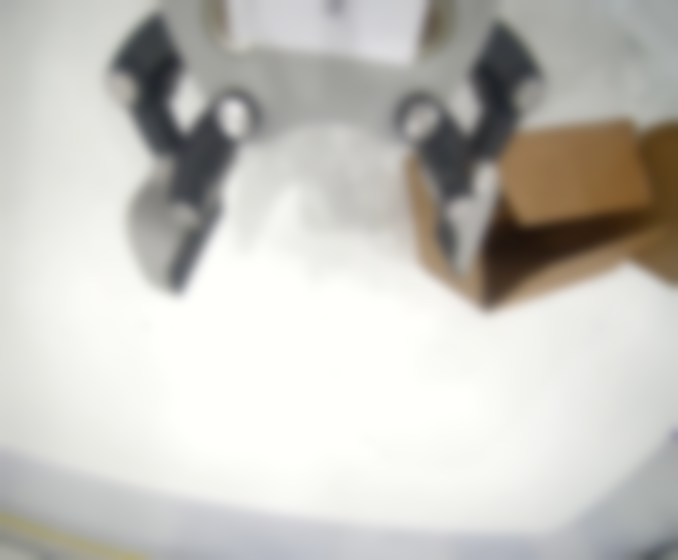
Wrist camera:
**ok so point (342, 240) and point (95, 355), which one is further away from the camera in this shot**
My answer is point (95, 355).

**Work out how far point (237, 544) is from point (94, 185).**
Somewhere around 2.566 m.

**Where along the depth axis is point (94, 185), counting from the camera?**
The camera is 0.169 m from point (94, 185).

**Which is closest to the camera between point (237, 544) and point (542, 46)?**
The nearer one is point (542, 46).

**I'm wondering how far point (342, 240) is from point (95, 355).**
I'd say 0.246 m.

